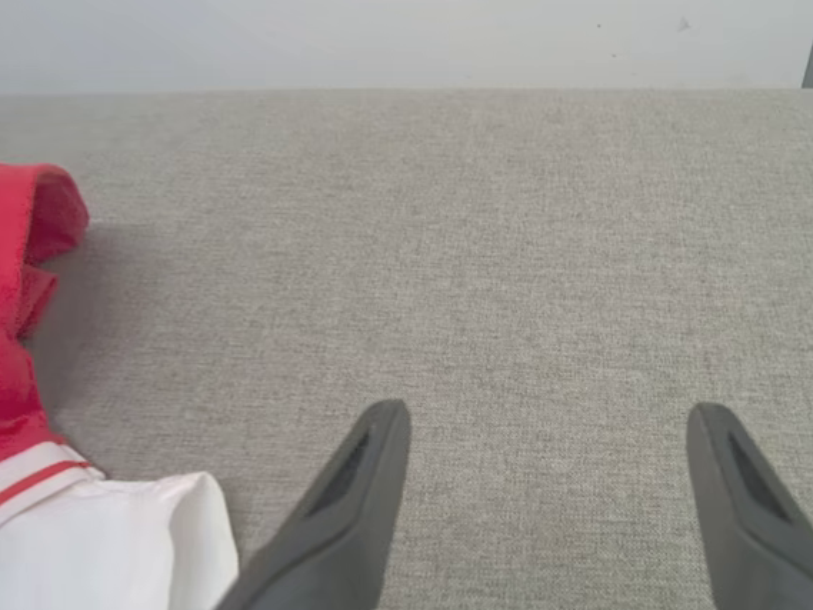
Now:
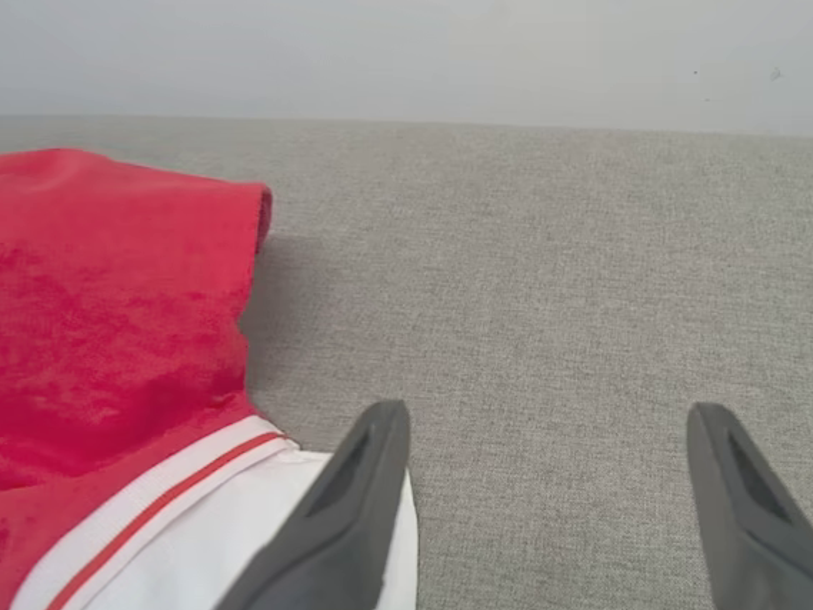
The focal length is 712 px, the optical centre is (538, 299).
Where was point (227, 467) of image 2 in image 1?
[4, 508]
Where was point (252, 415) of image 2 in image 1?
[45, 440]
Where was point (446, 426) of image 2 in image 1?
[281, 439]
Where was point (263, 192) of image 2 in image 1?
[47, 174]
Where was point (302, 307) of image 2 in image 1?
[125, 308]
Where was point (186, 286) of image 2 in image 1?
out of view
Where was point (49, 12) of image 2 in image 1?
out of view
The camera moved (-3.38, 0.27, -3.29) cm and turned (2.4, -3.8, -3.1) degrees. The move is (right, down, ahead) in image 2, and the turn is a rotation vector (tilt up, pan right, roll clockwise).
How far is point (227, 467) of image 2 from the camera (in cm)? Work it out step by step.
In image 1: (4, 508)
Lens distortion: too large to triangulate
Depth by eye ~ 22.3 cm
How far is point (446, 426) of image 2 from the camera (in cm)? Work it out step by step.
In image 1: (281, 439)
Lens distortion: small
Corrected for the turn = (281, 439) rotated by (-2.4, 3.8, 3.1) degrees = (323, 454)
Disparity in x = 323 - 446 = -123 px
Pixels from centre = 323 - 538 = -215 px
Depth = (focal length * move right - pixels from centre * move ahead) / disparity = (712 * (-3.38) - (-215) * (-3.29)) / (-123) = (-2406.56 - 707.35) / (-123) = -3113.91 / (-123) = 25.3 cm
